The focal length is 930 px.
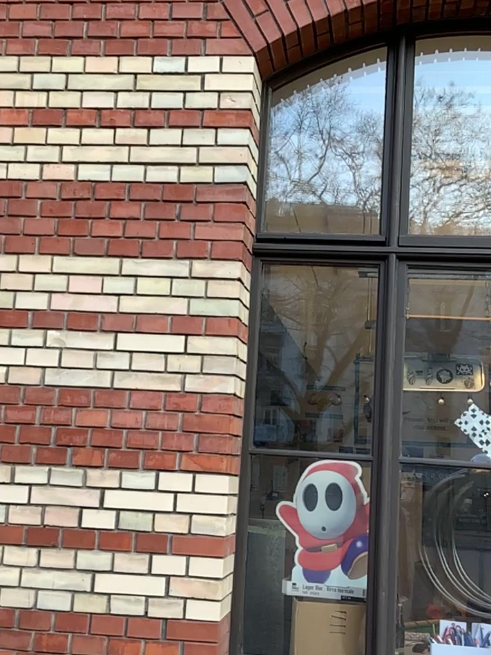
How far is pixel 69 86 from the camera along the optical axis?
356 cm

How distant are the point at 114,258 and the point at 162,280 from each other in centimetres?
20

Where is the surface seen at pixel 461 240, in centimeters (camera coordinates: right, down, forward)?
(82, -33, 352)

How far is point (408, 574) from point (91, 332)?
1.45 meters

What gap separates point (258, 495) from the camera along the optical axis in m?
3.60

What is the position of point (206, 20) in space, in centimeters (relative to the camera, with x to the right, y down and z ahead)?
(-15, -116, 353)

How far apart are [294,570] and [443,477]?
2.21 ft

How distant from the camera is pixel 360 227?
3.58 m

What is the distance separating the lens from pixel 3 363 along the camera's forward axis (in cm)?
344

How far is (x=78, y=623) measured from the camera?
3.26 meters

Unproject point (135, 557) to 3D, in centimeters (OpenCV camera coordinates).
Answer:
(-38, 80, 326)

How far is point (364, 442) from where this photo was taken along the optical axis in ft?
11.4

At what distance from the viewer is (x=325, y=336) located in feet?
11.7

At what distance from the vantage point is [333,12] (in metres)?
3.47

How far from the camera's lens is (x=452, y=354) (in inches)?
138

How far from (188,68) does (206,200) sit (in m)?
0.52
